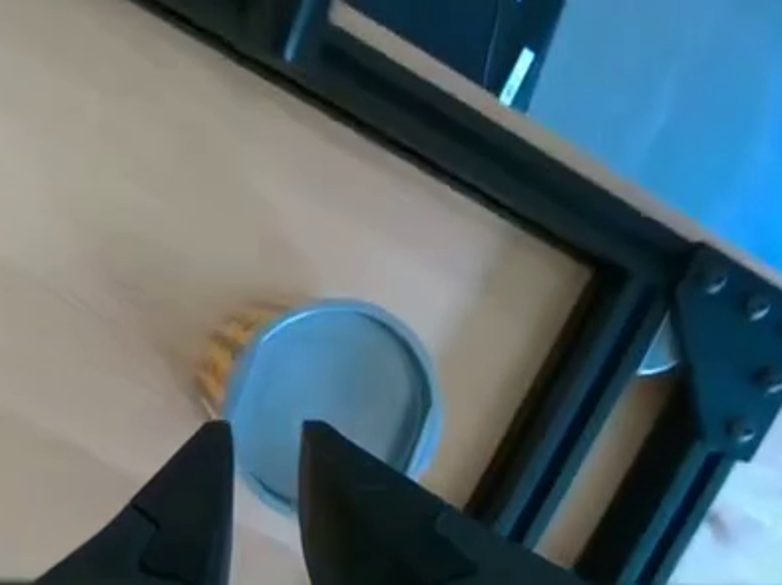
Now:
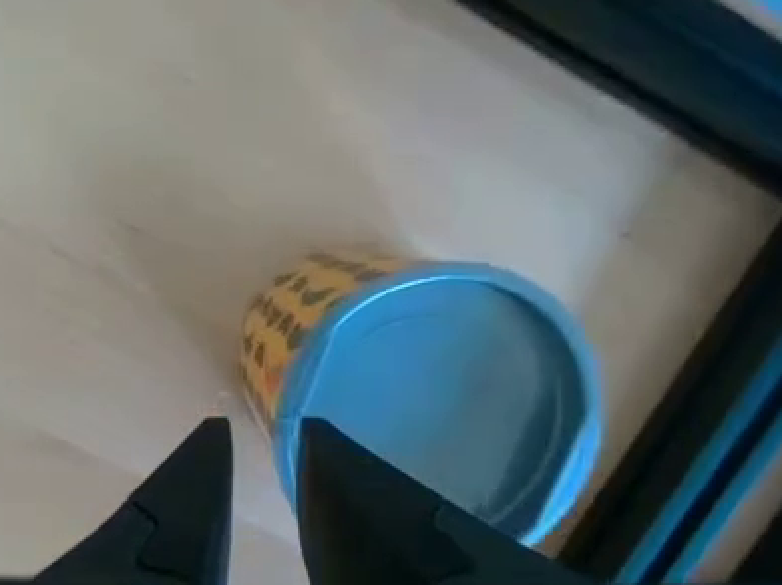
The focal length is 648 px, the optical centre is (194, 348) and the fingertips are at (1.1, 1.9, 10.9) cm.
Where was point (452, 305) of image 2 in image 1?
[340, 330]
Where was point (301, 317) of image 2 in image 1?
[240, 339]
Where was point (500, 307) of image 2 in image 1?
[373, 331]
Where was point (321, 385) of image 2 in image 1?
[255, 384]
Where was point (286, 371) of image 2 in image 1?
[229, 375]
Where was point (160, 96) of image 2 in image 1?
[144, 189]
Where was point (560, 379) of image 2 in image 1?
[417, 381]
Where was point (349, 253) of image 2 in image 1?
[278, 300]
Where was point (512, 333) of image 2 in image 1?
[383, 350]
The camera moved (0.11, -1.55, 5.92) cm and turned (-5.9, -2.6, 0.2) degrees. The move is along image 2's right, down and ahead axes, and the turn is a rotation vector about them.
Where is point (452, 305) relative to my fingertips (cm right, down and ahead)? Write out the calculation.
Same point in image 1: (340, 330)
Lens distortion: small
Corrected for the turn = (340, 330) rotated by (5.9, 2.6, -0.2) degrees = (372, 262)
Parallax in x = 372 - 452 = -80 px
Pixels from centre = 372 - 194 = 178 px
Depth = (focal length × move right - pixels from centre × move ahead) / parallax = (648 × 0.11 - 178 × 5.92) / (-80) = (71.28 - 1053.76) / (-80) = -982.48 / (-80) = 12.3 cm
Right of the camera = (x - centre x) × depth / focal length = (452 - 194) × 12.3 / 648 = 4.9 cm
Down from the camera = (y - centre y) × depth / focal length = (305 - 348) × 12.3 / 648 = -0.8 cm
From the fingertips = (right, down, depth) - fingertips = (4.9, -0.8, 12.3) - (1.1, 1.9, 10.9) = (3.8, -2.7, 1.4) cm
If I closed now, would that point be between the fingertips? no
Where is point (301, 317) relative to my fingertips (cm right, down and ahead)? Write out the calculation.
Same point in image 1: (240, 339)
Lens distortion: small
Corrected for the turn = (240, 339) rotated by (5.9, 2.6, -0.2) degrees = (270, 272)
Parallax in y = 272 - 317 = -45 px
Pixels from centre = 272 - 348 = -76 px
Depth = (focal length × move down - pixels from centre × move ahead) / parallax = (648 × (-1.55) - (-76) × 5.92) / (-45) = (-1004.4 - (-449.92)) / (-45) = -554.48 / (-45) = 12.3 cm
Right of the camera = (x - centre x) × depth / focal length = (301 - 194) × 12.3 / 648 = 2.0 cm
Down from the camera = (y - centre y) × depth / focal length = (317 - 348) × 12.3 / 648 = -0.6 cm
From the fingertips = (right, down, depth) - fingertips = (2.0, -0.6, 12.3) - (1.1, 1.9, 10.9) = (0.9, -2.5, 1.4) cm
If I closed now, would that point be between the fingertips? no
